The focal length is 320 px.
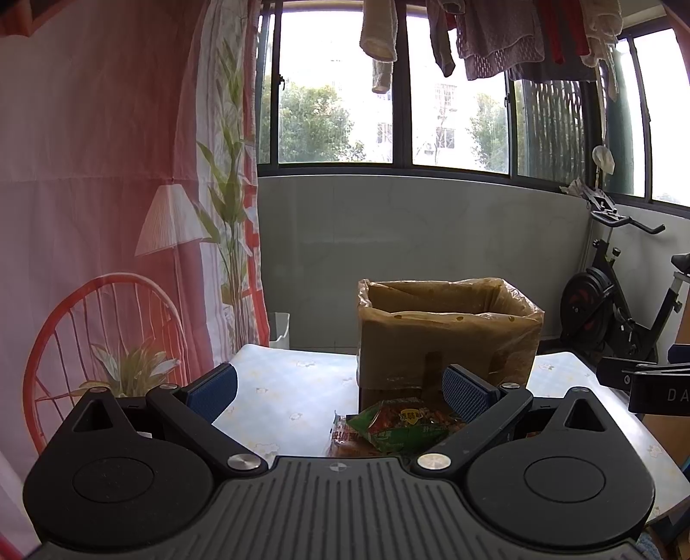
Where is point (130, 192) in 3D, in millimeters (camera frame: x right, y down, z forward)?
(-331, -156, 416)

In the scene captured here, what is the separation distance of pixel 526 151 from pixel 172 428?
233.8 centimetres

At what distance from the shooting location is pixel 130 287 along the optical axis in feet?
1.431

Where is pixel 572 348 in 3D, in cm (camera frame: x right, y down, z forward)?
(150.2, 36.8, 164.8)

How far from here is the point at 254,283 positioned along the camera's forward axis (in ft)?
3.387

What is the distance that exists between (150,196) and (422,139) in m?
1.662

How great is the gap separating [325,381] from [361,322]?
27.7cm

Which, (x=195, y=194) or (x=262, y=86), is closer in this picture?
(x=195, y=194)

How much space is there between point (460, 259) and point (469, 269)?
89 millimetres

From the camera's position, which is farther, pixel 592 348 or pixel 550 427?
pixel 592 348

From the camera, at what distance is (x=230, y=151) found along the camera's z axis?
30.33 inches

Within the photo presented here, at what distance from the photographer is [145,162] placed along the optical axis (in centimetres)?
44.2

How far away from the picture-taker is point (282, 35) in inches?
57.68

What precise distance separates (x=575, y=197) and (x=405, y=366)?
2.015 m

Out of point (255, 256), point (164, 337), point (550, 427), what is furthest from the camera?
point (255, 256)

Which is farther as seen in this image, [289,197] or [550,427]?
[289,197]

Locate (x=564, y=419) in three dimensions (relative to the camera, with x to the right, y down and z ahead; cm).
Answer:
(6.2, 3.5, 6.7)

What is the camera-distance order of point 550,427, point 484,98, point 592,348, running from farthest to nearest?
1. point 484,98
2. point 592,348
3. point 550,427

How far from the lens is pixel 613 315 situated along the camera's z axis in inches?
50.84

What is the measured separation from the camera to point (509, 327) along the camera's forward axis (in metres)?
0.438

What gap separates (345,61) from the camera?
1.543 m

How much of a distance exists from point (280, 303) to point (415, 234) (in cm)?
85.4

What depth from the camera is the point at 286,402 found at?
0.610m
